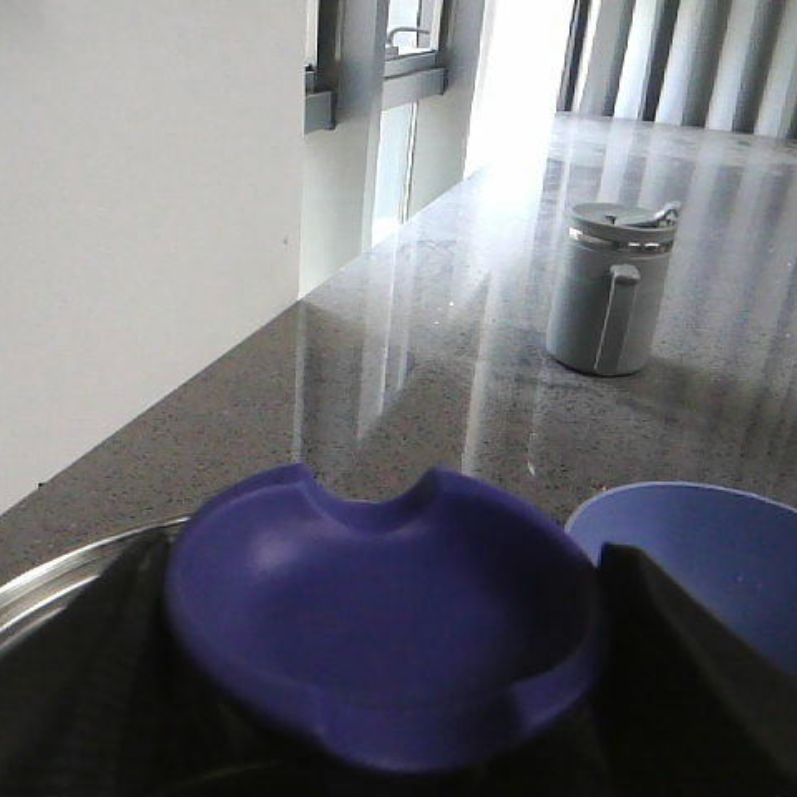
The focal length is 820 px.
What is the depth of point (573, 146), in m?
1.679
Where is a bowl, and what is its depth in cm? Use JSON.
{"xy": [414, 631], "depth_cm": 10.2}
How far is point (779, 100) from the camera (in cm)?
207.0
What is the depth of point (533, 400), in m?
0.611
